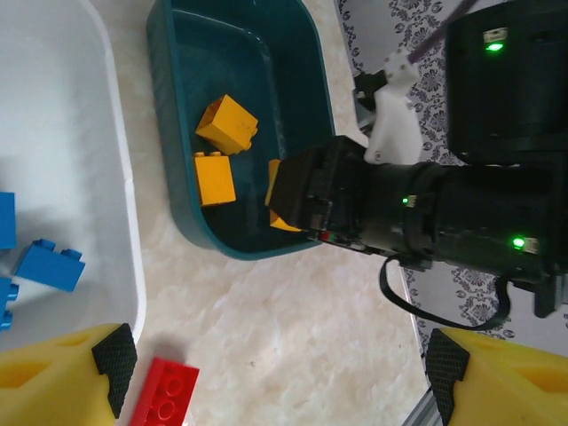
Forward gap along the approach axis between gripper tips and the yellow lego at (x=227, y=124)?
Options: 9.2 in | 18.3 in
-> 9.2 in
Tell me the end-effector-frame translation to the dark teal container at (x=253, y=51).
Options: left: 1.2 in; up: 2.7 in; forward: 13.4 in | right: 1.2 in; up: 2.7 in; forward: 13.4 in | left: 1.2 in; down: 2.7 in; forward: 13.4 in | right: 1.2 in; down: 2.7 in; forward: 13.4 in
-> left: 1.2 in; up: 2.7 in; forward: 13.4 in
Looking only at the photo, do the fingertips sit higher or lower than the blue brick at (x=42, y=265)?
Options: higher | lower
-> lower
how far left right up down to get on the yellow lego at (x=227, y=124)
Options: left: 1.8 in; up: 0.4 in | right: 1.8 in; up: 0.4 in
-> left: 1.8 in; up: 0.4 in
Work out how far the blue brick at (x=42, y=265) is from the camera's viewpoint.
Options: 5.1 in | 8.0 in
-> 8.0 in
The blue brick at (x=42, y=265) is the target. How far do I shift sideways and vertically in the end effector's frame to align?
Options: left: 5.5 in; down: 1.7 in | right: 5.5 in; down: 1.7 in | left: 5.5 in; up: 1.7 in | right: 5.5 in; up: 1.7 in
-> left: 5.5 in; down: 1.7 in
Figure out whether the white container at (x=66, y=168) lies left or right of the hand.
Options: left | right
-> left
